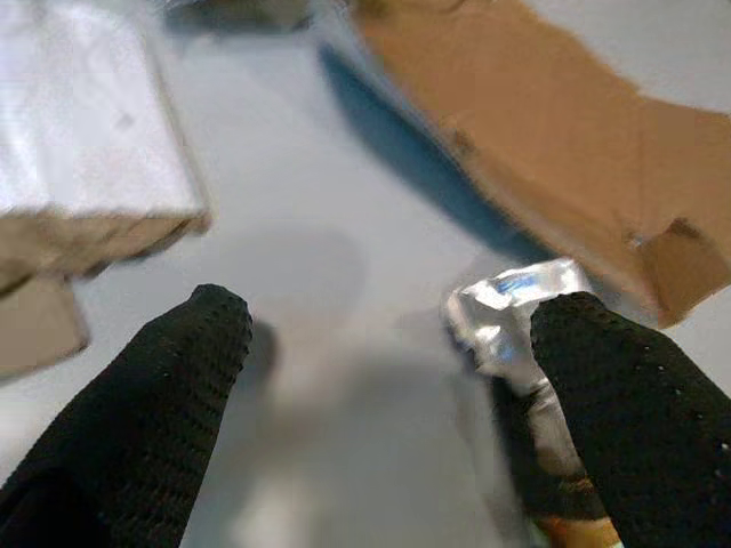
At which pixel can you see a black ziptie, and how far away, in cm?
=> I can't tell, because I don't see any black ziptie.
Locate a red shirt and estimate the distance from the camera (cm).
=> The camera can't see the red shirt from here.
What is the distance between the camera and the spot at pixel (50,242)? Roughly is fine.
=> 11 cm
